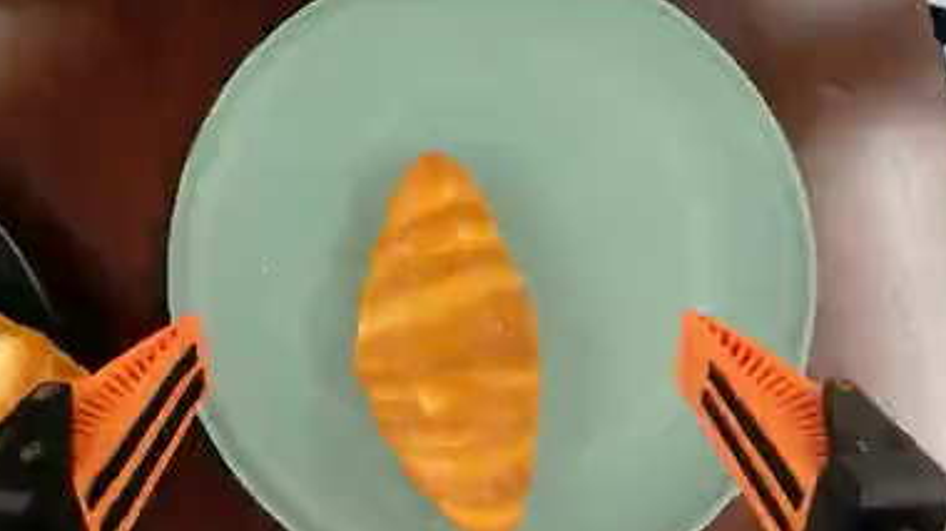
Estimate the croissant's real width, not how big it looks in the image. around 6.4 cm
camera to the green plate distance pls around 24.9 cm
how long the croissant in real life around 13.1 cm
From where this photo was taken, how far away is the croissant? around 20.3 cm
